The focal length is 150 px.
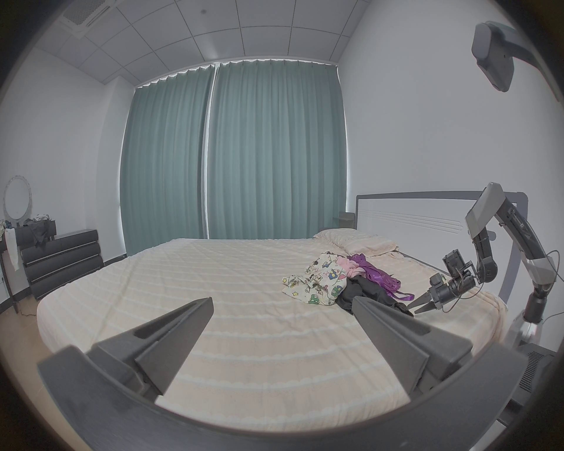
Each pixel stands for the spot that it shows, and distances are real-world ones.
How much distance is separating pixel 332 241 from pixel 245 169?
129.1cm

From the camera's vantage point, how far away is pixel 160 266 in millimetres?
760

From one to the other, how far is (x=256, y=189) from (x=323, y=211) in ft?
2.922

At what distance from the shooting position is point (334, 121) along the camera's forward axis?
1.704 metres

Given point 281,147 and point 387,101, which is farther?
point 281,147

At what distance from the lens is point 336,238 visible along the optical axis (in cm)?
122.2

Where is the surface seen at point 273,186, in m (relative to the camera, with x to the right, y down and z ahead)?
(-0.101, -0.462, 1.803)

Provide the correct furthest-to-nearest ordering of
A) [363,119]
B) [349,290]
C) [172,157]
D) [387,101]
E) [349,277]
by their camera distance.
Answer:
[172,157]
[363,119]
[387,101]
[349,277]
[349,290]

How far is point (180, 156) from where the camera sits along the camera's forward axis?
65.57 inches

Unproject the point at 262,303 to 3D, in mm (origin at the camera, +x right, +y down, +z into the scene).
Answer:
(-69, 288, 523)

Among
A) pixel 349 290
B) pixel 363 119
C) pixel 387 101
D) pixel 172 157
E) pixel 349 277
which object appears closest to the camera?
pixel 349 290

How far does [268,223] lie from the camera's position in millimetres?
1866

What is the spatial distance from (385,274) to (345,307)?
0.886 feet

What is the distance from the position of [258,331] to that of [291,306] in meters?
0.158

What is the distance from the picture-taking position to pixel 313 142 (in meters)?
1.751

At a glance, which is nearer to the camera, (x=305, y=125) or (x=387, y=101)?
(x=387, y=101)

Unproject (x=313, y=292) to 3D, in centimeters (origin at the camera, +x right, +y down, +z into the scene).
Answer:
(12.1, 25.8, 54.4)

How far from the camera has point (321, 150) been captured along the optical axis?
1776 millimetres

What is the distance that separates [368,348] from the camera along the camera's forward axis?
11.50 inches

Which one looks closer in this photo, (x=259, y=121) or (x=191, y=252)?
(x=191, y=252)

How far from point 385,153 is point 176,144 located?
2395mm

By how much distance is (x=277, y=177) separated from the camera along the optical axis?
1789 millimetres

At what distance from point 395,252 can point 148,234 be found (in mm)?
2902
